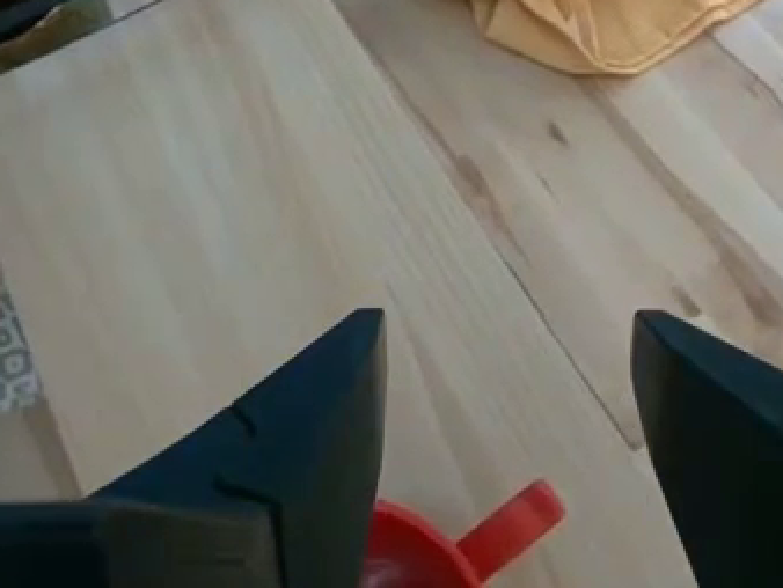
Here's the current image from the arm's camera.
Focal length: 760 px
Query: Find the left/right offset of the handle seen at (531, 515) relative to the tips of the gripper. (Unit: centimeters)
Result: Roughly 1.0 cm right.
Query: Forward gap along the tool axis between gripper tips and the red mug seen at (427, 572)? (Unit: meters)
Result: Looks like 0.068 m.
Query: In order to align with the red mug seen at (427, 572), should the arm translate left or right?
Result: Easy: left.
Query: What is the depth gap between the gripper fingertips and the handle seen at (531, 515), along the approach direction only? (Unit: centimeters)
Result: About 7.8 cm.
